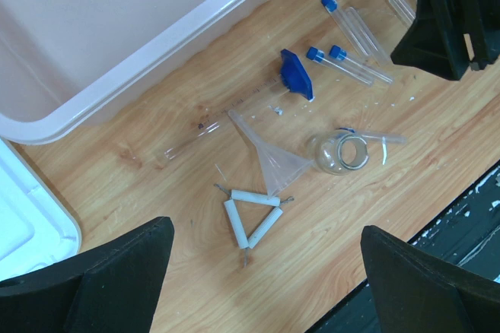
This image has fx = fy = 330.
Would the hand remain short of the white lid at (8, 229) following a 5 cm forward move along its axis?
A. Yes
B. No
A. Yes
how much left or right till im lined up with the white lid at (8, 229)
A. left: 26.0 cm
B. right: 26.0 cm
A. left: 26.0 cm
